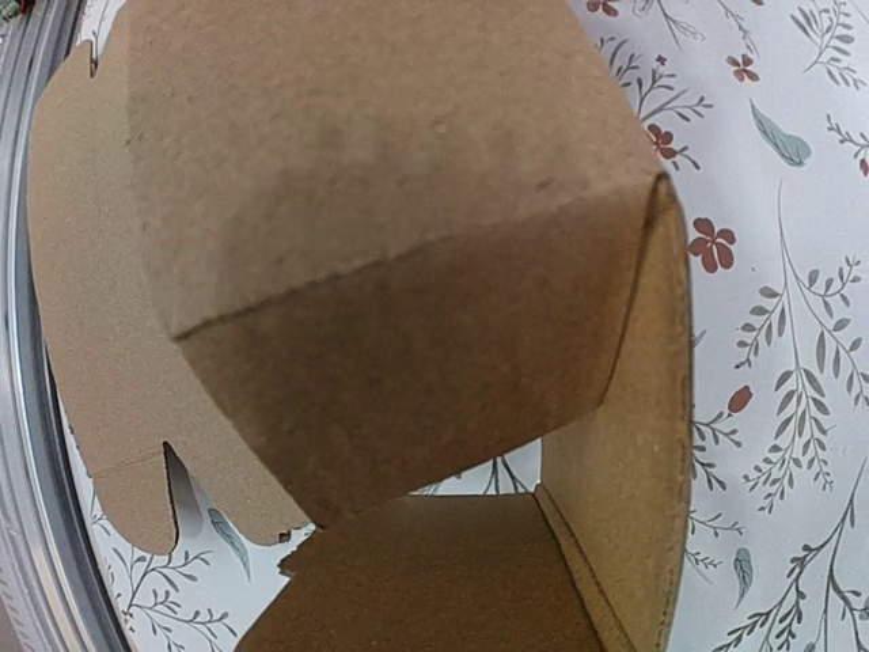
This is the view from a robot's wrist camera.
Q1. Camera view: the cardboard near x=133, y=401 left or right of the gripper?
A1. Left

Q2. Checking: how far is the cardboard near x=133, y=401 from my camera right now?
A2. 0.144 m

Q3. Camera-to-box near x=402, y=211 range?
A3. 0.039 m

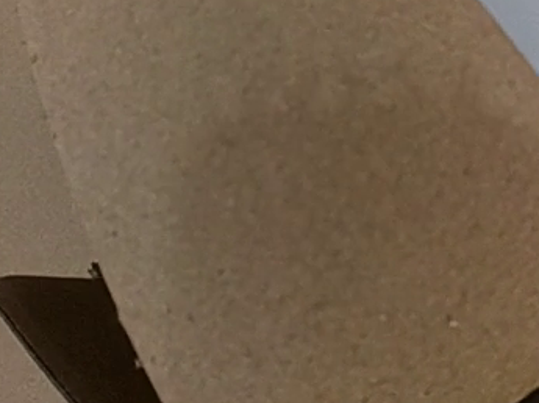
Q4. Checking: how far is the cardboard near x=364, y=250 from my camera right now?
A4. 0.048 m

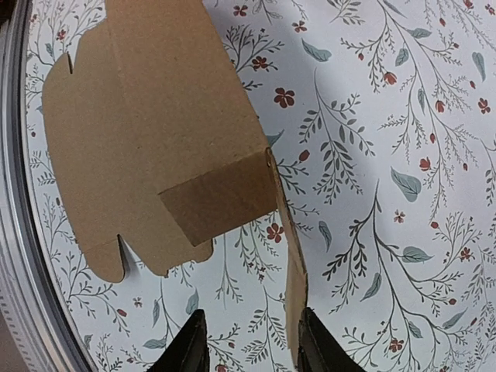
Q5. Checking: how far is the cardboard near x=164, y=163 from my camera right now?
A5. 0.101 m

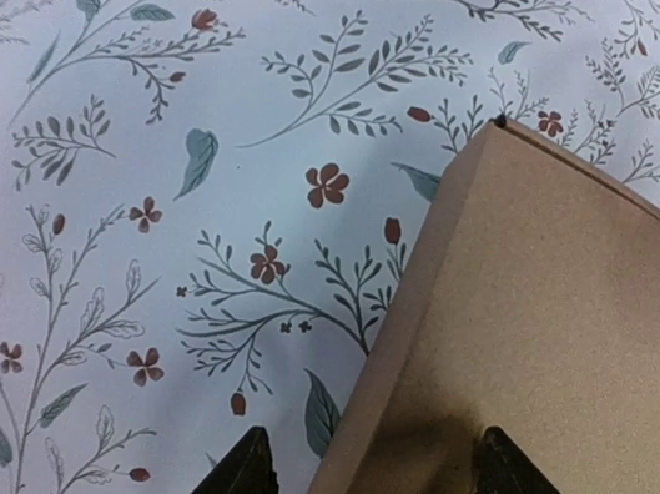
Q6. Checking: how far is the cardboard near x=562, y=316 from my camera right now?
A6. 0.104 m

